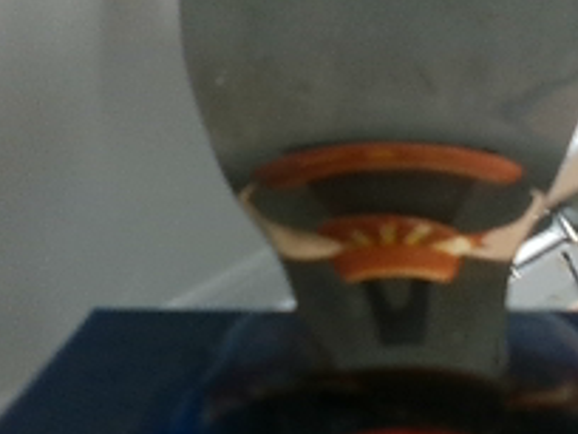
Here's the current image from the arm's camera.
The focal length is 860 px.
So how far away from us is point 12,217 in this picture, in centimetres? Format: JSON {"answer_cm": 14.0}
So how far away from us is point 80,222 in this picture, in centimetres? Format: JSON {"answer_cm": 14.0}
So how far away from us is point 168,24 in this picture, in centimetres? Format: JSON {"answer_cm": 14.1}
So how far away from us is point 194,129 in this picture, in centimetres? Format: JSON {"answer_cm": 14.1}
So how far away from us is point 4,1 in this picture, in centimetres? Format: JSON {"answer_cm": 14.0}
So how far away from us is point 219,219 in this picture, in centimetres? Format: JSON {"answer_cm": 14.1}
